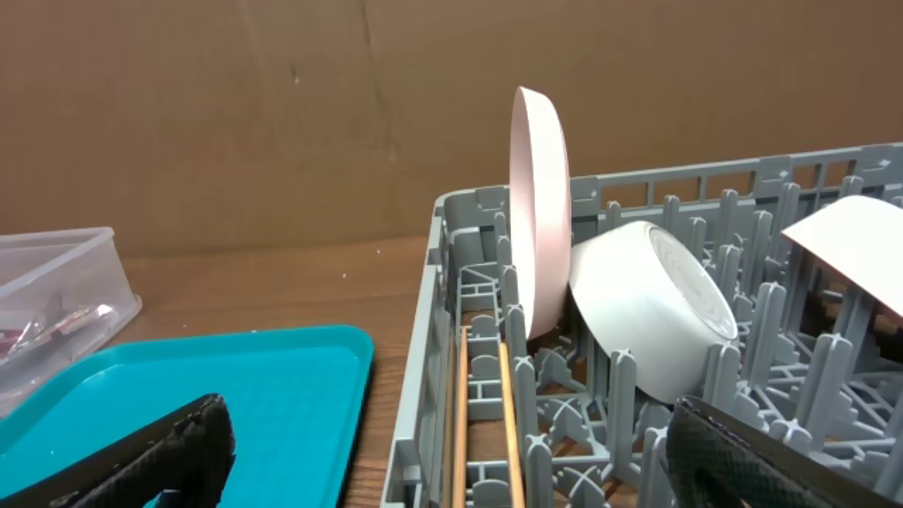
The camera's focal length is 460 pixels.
In the left-right direction, how far is the rack at (422, 352) from the fingers, in cm? Count right as positive.
=> -1.4
If the hand keeps moving straight where it points, how far until the fingertips are level with the rack at (422, 352), in cm?
=> 13.3
